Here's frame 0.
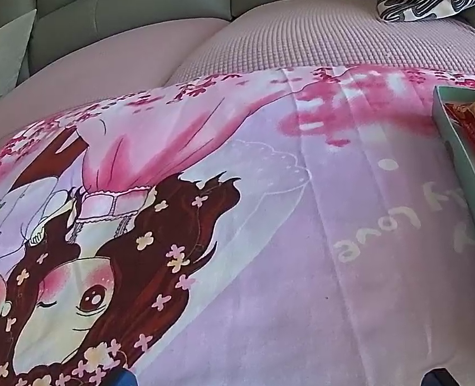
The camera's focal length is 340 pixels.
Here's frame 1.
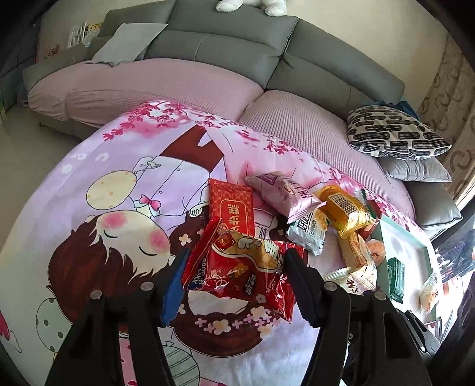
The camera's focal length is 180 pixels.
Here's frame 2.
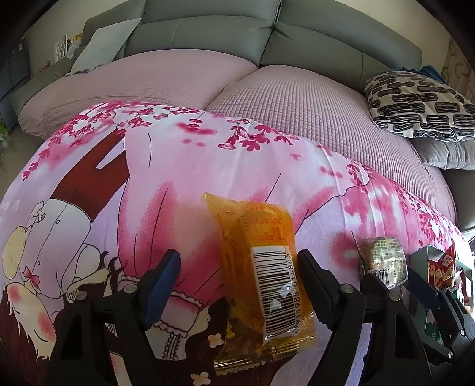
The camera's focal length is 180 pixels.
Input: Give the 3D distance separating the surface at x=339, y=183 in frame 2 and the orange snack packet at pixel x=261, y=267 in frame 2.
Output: about 0.143 metres
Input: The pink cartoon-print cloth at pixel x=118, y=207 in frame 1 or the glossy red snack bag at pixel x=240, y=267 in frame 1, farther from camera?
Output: the pink cartoon-print cloth
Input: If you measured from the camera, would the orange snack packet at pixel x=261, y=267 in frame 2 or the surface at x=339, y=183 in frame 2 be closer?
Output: the orange snack packet at pixel x=261, y=267 in frame 2
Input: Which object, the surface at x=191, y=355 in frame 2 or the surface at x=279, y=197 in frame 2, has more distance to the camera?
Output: the surface at x=279, y=197 in frame 2
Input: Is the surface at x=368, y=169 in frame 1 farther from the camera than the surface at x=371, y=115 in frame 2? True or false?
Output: true
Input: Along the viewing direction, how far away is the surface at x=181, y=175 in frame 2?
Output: about 0.154 metres
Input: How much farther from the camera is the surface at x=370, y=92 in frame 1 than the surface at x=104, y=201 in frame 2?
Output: 0.545 metres
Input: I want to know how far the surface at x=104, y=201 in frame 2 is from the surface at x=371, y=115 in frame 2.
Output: about 0.498 metres
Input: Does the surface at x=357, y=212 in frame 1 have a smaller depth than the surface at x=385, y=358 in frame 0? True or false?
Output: false
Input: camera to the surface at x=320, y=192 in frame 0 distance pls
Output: about 0.207 metres
